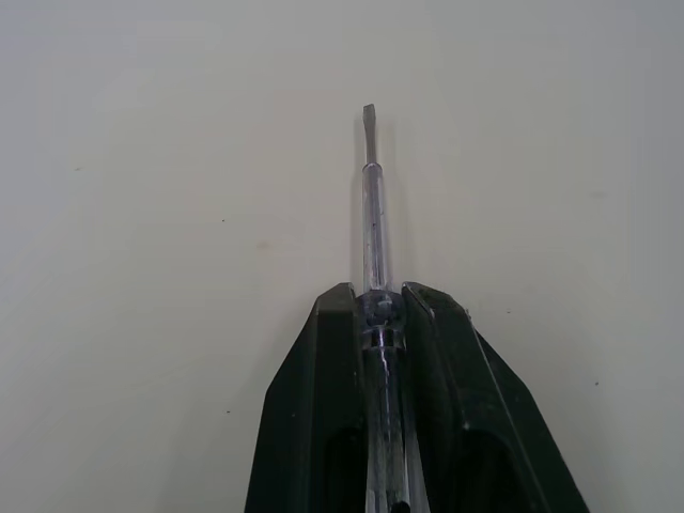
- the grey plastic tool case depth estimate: no grey plastic tool case in this image
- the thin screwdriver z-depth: 11 centimeters
